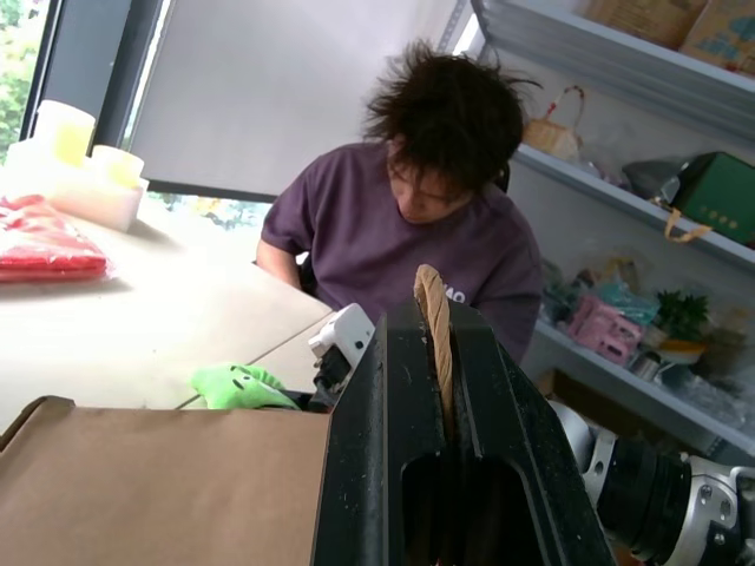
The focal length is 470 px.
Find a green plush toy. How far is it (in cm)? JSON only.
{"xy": [227, 386], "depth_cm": 35.7}
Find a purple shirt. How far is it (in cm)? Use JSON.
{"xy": [336, 215], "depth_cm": 92.7}
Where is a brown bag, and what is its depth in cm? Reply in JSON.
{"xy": [106, 486], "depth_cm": 24.2}
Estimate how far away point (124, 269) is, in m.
0.53
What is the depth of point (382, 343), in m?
0.07
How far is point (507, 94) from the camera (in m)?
0.66
